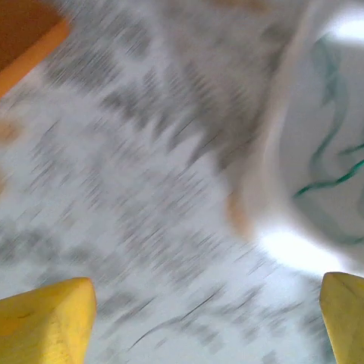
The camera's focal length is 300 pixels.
tool tip to the white bowl at 290,227 along axis:
0.096m
L/R offset to the white bowl at 290,227:
0.058m to the right
